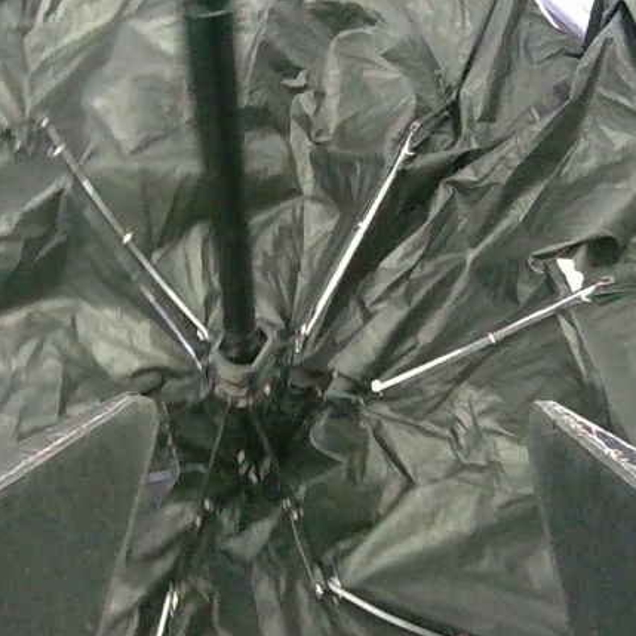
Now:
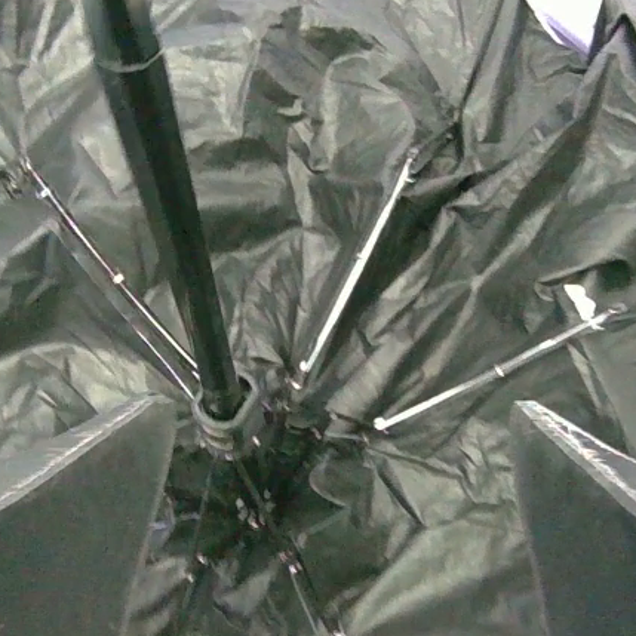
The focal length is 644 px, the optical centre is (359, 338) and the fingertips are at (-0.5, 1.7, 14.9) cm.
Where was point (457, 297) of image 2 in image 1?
[452, 268]
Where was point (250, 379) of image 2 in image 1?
[266, 332]
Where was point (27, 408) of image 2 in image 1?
[35, 361]
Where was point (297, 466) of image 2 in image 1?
[296, 424]
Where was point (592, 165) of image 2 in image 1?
[585, 145]
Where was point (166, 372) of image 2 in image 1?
[170, 332]
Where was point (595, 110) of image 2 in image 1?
[590, 92]
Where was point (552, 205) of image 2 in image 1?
[545, 183]
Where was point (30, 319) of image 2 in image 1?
[38, 275]
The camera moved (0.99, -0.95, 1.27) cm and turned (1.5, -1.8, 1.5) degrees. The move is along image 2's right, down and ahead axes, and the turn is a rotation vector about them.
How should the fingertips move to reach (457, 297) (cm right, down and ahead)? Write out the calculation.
Same point in image 1: (452, 268)
Lens distortion: small
With the camera's turn undone = (452, 268) rotated by (-1.5, 1.8, -1.5) degrees = (471, 282)
Shift in y = 282 - 297 = -15 px
Pixels from centre = 282 - 338 = -56 px
Depth = (focal length * move down - pixels from centre * move ahead) / shift = (644 * (-0.95) - (-56) * 1.27) / (-15) = (-611.8 - (-71.12)) / (-15) = -540.68 / (-15) = 36.0 cm
Right of the camera = (x - centre x) * depth / focal length = (457 - 359) * 36.0 / 644 = 5.5 cm
Down from the camera = (y - centre y) * depth / focal length = (297 - 338) * 36.0 / 644 = -2.3 cm
Offset = (right, down, depth) - fingertips = (5.5, -2.3, 36.0) - (-0.5, 1.7, 14.9) = (6.0, -4.0, 21.1) cm
Between the fingers? no
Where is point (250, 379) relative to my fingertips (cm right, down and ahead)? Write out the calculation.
Same point in image 1: (266, 332)
Lens distortion: small
With the camera's turn undone = (266, 332) rotated by (-1.5, 1.8, -1.5) degrees = (287, 351)
Shift in x = 287 - 250 = 37 px
Pixels from centre = 287 - 359 = -72 px
Depth = (focal length * move right - pixels from centre * move ahead) / shift = (644 * 0.99 - (-72) * 1.27) / 37 = (637.56 - (-91.44)) / 37 = 729 / 37 = 19.7 cm
Right of the camera = (x - centre x) * depth / focal length = (250 - 359) * 19.7 / 644 = -3.3 cm
Down from the camera = (y - centre y) * depth / focal length = (379 - 338) * 19.7 / 644 = 1.3 cm
Offset = (right, down, depth) - fingertips = (-3.3, 1.3, 19.7) - (-0.5, 1.7, 14.9) = (-2.8, -0.4, 4.8) cm
Between the fingers? no
